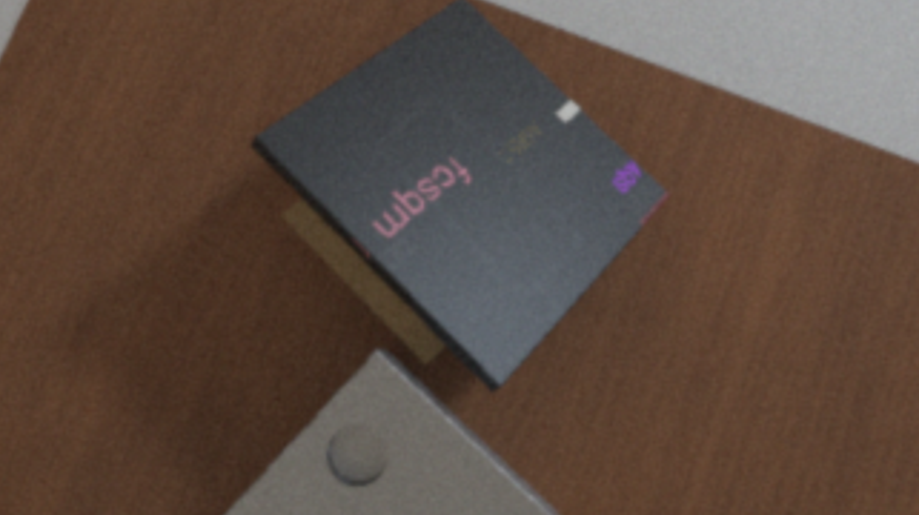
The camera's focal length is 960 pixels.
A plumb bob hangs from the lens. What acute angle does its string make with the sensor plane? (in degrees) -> 84°.
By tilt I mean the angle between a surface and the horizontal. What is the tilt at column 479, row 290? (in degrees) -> 29°.
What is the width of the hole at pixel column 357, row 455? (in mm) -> 14 mm.
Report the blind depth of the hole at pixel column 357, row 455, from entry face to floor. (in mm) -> 11 mm.
